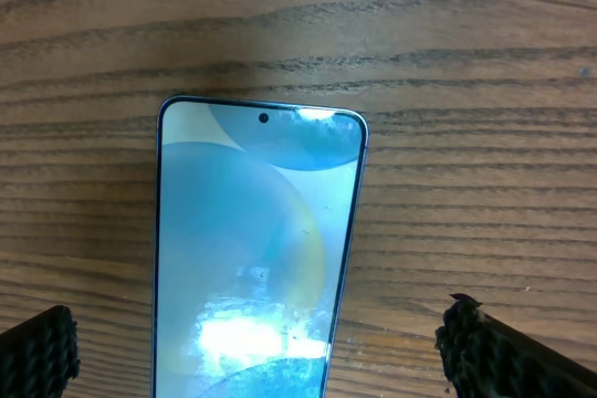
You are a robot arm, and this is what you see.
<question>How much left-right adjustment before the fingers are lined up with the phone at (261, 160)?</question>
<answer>0.2 inches to the right.</answer>
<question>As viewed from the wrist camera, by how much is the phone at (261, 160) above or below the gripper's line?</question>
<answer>1.1 inches up.</answer>
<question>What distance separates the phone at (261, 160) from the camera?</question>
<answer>5.2 inches.</answer>
